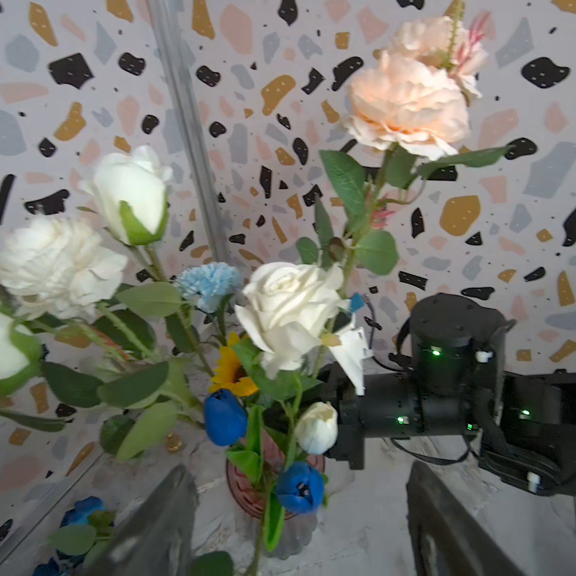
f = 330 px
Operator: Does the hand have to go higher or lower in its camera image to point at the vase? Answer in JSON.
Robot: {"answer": "down"}
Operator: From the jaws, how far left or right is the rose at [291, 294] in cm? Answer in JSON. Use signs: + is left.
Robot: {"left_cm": 0.6}
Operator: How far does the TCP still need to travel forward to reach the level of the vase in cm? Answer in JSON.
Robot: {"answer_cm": 19.3}
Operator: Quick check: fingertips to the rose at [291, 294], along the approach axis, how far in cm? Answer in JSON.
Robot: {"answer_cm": 12.9}
